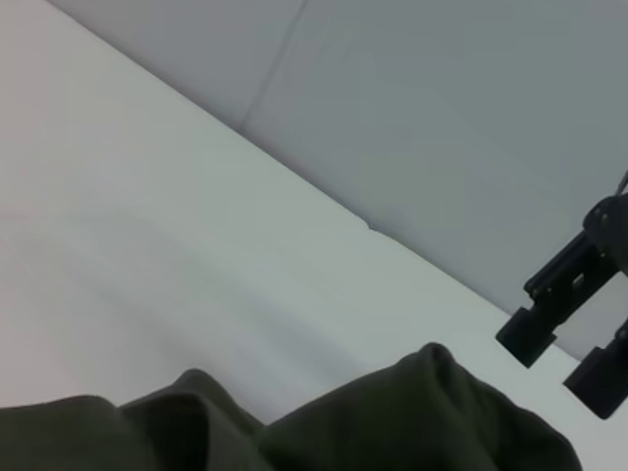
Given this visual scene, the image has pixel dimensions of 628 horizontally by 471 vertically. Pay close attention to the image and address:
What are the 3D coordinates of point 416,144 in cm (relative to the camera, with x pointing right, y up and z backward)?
(10.0, 8.9, -95.9)

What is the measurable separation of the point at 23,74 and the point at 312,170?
0.982ft

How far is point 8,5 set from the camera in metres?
1.070

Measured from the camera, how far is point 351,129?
39.18 inches

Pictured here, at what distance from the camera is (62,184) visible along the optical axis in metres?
0.660

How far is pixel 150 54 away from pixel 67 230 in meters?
0.562

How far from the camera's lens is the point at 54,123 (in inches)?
30.66

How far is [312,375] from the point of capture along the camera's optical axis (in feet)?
1.857

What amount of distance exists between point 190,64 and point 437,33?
294 millimetres

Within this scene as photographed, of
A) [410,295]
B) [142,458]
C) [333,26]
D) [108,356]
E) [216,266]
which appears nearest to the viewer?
[142,458]

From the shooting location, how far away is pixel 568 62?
884 millimetres

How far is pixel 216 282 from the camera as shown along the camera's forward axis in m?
0.630

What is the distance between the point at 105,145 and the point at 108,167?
0.160 feet

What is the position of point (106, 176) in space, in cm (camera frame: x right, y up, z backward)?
(-14.9, 4.2, -72.1)

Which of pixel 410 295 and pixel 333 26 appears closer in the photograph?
pixel 410 295

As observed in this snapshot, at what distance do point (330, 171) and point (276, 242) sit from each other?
248mm

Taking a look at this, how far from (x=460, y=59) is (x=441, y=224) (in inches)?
6.22

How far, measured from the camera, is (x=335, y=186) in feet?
3.294

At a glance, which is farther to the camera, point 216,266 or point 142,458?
point 216,266

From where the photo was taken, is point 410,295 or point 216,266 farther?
point 410,295

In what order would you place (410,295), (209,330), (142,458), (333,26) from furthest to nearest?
(333,26) > (410,295) > (209,330) > (142,458)

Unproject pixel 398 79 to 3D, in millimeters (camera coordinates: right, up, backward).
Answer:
(83, 154, -968)

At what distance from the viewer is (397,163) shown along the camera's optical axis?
0.970 m
